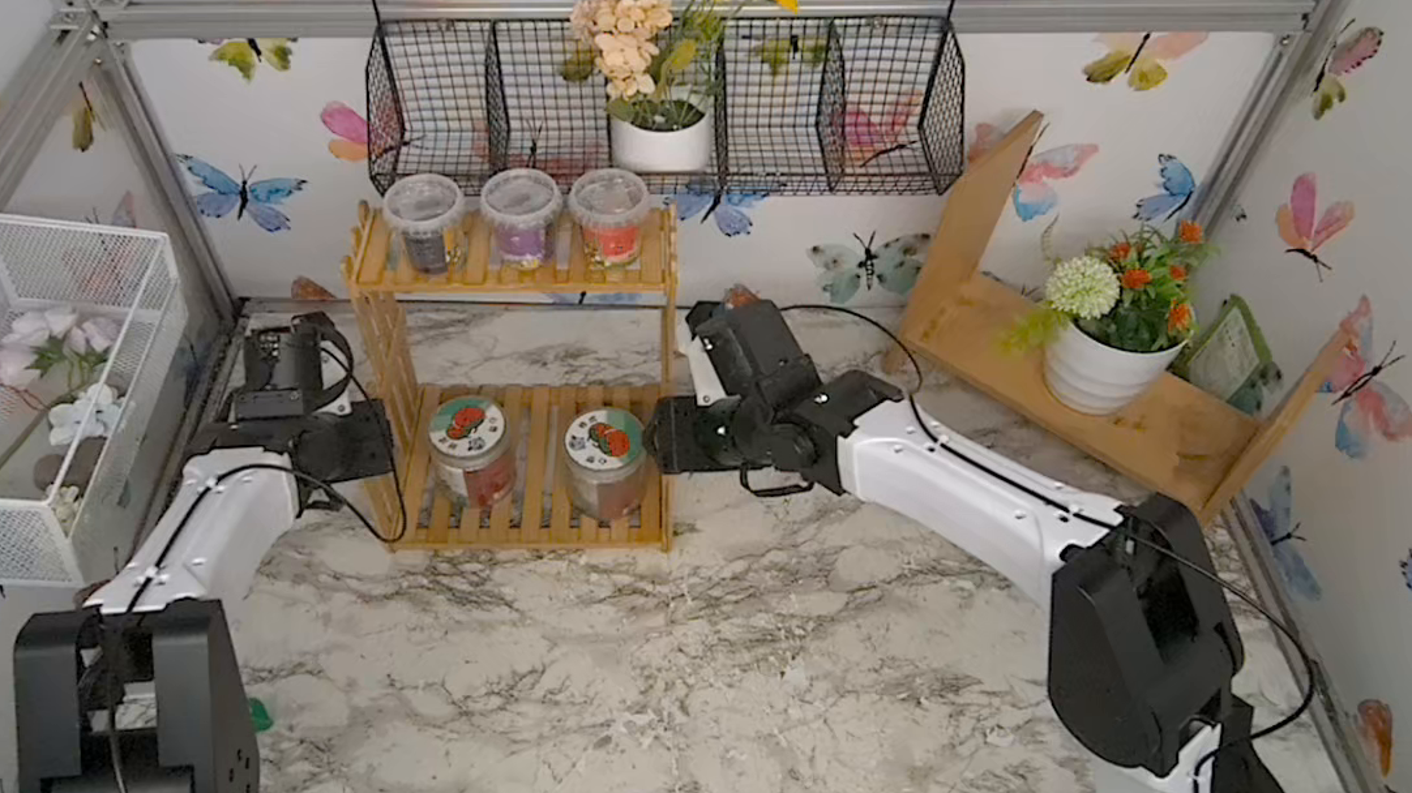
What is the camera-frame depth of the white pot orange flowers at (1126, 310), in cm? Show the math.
Real size: about 14.0 cm
Edge pixels: (1074, 258), (1178, 361)
Apparent size = sqrt((1178 - 1074)^2 + (361 - 258)^2) = 146 px
Focal length: about 980 px
Distance from the camera = focal length * real size / apparent size = 980 * 14.0 / 146 = 94.0 cm
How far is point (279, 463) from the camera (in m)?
0.638
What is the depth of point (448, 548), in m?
1.010
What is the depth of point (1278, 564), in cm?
105.1
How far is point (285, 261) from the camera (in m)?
1.225
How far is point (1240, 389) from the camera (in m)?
1.111
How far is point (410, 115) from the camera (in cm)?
102.6
